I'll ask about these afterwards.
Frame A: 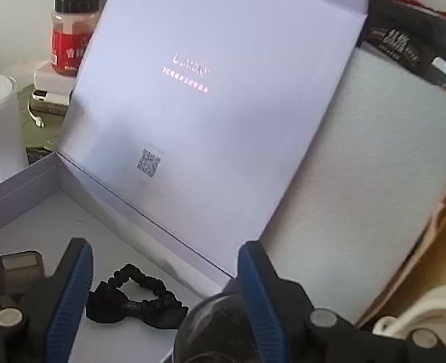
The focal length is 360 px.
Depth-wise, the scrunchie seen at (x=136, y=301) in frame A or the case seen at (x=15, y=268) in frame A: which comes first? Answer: case
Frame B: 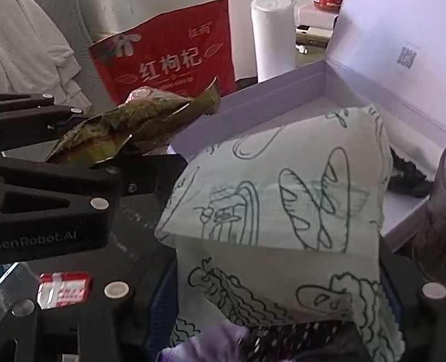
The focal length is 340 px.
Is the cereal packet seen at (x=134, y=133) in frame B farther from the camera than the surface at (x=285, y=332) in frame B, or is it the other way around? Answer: surface at (x=285, y=332) in frame B
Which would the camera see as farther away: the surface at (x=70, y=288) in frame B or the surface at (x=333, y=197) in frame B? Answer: surface at (x=70, y=288) in frame B
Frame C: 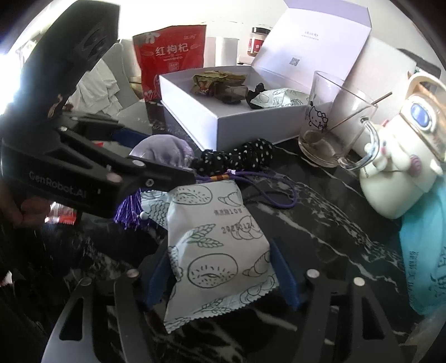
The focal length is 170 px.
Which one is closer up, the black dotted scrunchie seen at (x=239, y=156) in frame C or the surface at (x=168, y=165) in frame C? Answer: surface at (x=168, y=165) in frame C
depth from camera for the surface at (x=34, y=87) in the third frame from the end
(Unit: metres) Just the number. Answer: 0.503
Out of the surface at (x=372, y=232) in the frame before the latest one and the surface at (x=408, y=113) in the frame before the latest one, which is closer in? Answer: surface at (x=372, y=232) in the frame before the latest one
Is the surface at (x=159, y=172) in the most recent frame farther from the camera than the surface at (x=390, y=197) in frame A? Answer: No
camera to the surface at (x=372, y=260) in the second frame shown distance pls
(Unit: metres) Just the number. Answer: 0.077
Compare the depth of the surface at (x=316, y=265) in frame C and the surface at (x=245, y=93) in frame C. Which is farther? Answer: surface at (x=245, y=93) in frame C
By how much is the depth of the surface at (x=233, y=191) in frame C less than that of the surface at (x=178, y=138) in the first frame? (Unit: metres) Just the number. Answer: 0.170
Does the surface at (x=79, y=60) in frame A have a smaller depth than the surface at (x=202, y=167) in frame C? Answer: No
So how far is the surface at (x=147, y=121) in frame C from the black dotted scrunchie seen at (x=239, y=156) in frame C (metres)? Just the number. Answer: 0.183
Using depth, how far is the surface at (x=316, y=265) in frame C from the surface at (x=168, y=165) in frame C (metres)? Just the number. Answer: 0.144
